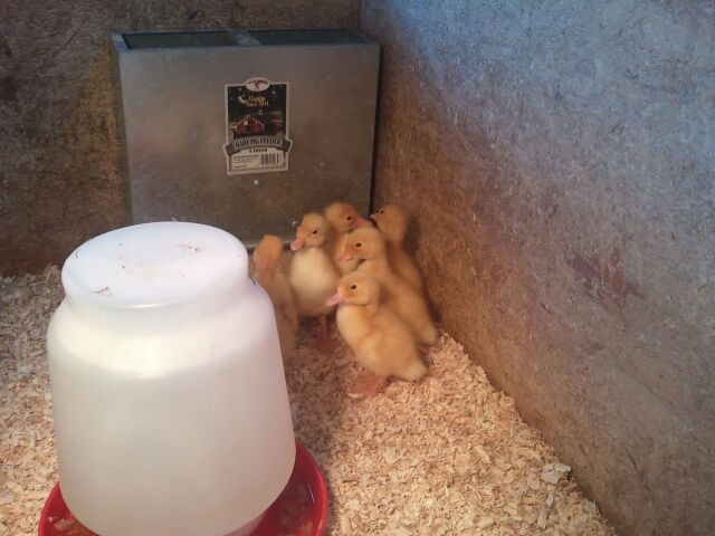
The waterer lid at (154, 264) and the product label on feeder at (257, 126) differ in depth, and the closer of them is the waterer lid.
Along the camera's viewing axis, the surface at (30, 130) is four feet out.
The range from the camera to the yellow duckling at (314, 271) is four feet.
Relative to the camera, the surface at (507, 176) sits at a depth of four feet.
